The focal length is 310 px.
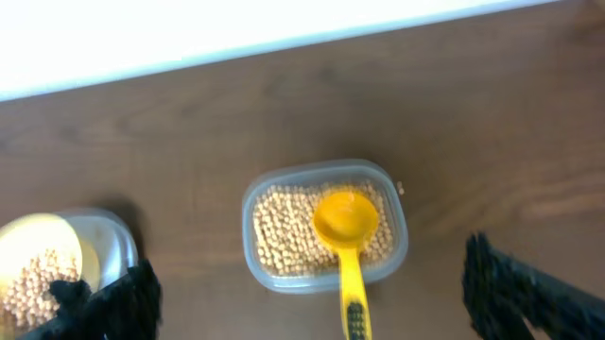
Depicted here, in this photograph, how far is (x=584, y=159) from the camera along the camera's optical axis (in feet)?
1.267

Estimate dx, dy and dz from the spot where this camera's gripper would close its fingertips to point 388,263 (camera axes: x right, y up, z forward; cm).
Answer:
(8.4, -5.3, 19.1)

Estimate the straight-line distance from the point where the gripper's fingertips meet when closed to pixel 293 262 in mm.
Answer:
226

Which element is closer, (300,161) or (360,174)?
(360,174)

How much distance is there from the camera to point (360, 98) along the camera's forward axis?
1.523ft

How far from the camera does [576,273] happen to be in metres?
0.329

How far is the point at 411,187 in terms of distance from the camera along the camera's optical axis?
1.283 feet

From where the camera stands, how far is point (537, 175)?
1.252ft

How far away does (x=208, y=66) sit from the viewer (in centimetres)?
52.8

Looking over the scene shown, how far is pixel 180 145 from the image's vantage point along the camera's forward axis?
0.456 metres

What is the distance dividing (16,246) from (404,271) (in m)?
0.428

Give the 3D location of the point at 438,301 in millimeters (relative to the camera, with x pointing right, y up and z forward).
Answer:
(150, -145, 330)

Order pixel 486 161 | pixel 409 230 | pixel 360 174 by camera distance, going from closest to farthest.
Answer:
1. pixel 360 174
2. pixel 409 230
3. pixel 486 161

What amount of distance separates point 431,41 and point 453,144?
20.1cm

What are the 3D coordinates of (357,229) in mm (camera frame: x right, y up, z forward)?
(59, -62, 310)

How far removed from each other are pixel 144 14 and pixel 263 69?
0.189m

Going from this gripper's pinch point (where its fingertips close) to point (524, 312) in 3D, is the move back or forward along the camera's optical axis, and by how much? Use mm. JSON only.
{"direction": "back", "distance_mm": 31}

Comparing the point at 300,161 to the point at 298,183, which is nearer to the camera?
the point at 298,183

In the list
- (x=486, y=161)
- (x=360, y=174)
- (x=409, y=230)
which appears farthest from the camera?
(x=486, y=161)

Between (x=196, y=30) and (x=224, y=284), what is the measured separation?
0.379 metres

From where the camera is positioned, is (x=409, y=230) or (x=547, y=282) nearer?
(x=547, y=282)

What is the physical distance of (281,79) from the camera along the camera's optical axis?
0.497 metres

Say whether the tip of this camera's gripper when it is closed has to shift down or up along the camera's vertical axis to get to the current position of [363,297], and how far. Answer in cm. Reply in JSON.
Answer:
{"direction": "down", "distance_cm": 7.7}

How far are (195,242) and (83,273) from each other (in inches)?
4.71

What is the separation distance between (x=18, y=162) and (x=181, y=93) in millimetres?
271

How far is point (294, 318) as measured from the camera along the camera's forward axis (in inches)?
13.26

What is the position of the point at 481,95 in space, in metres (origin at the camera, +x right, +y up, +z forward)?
(0.266, 0.106, 0.445)
